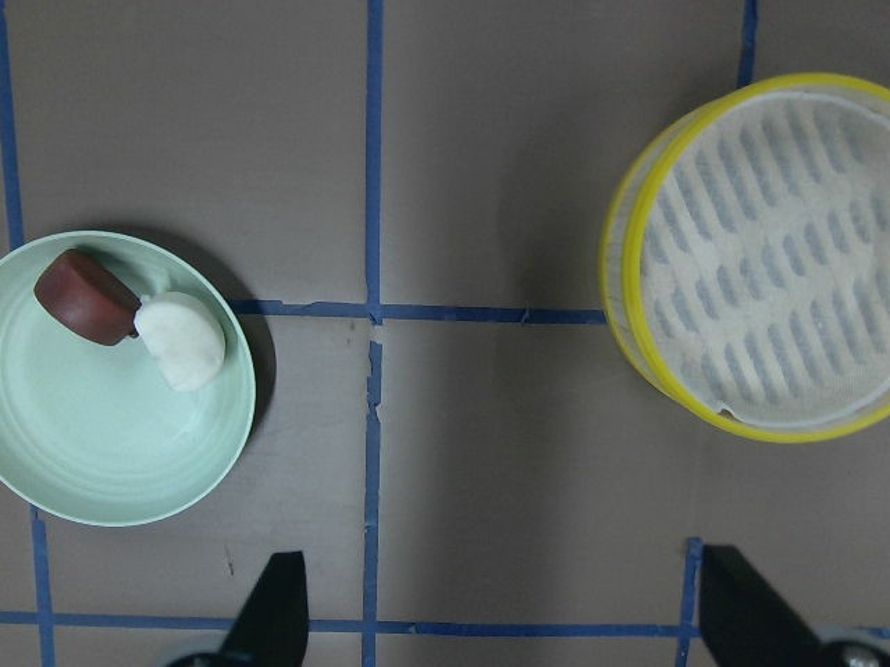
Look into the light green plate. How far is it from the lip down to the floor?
2.4 cm

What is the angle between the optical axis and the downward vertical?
9°

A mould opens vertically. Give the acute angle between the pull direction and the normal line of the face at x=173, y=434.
3°

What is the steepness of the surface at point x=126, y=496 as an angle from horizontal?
32°

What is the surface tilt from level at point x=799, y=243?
1°

